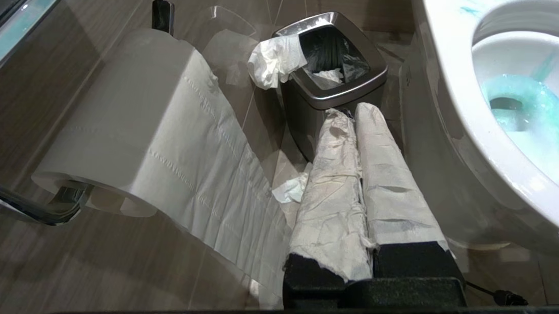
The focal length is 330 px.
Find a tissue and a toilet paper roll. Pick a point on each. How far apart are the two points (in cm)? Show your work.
Tissue: at (276, 59), depth ~ 62.8 cm
Toilet paper roll: at (151, 144), depth ~ 17.8 cm
Offset in the image plane ~ 14.6 cm
Depth offset = 62.8 - 17.8 = 45.0 cm
Straight-line distance = sqrt(offset in the image plane**2 + depth offset**2) = sqrt(14.6**2 + 45.0**2) = 47.3 cm
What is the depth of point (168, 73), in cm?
20.1
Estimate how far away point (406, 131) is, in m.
0.89
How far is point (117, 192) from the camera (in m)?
0.17
